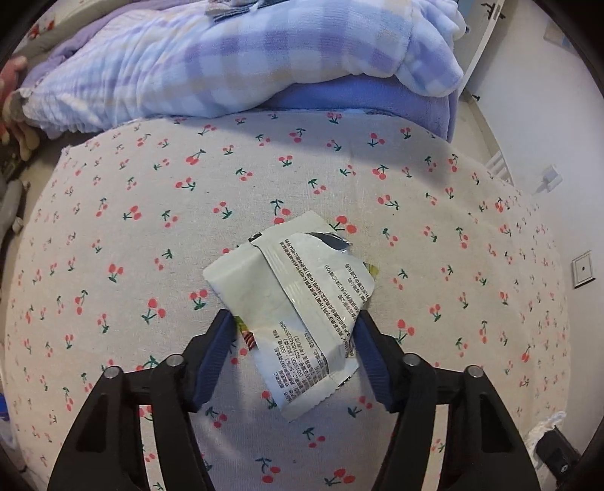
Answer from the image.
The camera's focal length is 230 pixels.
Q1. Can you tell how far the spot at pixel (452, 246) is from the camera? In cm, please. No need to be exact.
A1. ~15 centimeters

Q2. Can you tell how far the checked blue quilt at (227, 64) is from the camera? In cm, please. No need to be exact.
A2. ~13 centimeters

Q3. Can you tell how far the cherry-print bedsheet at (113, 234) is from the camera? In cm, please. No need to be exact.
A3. ~13 centimeters

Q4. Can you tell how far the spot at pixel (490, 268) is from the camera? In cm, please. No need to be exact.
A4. ~15 centimeters

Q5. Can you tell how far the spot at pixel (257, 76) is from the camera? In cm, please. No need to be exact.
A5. ~14 centimeters

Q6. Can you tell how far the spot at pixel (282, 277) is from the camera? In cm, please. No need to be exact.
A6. ~12 centimeters

